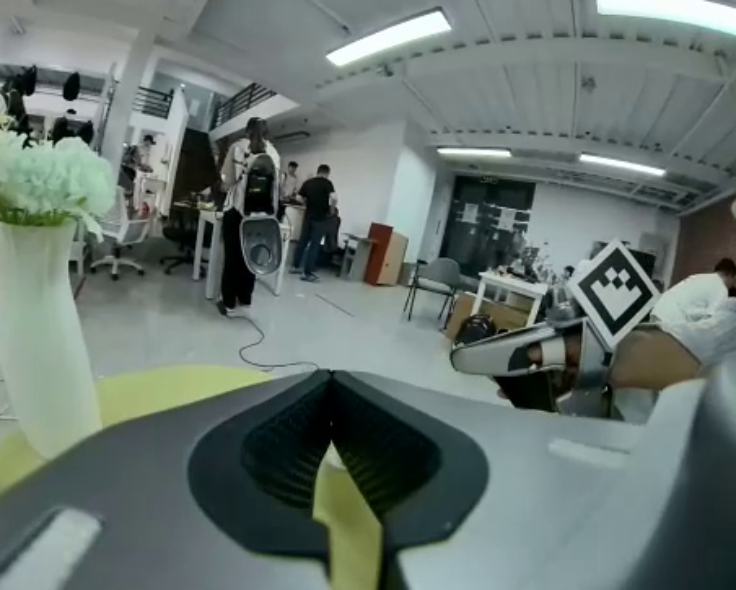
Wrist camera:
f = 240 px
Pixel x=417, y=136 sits 3.6 metres from the camera.
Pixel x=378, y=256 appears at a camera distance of 3.8 metres.
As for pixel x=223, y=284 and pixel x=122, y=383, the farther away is pixel x=223, y=284.
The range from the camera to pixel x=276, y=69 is 2.2 metres.
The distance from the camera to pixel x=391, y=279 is 4.1 metres.
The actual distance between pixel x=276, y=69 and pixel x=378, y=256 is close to 3.1 metres.
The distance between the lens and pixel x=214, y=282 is 1.9 metres.
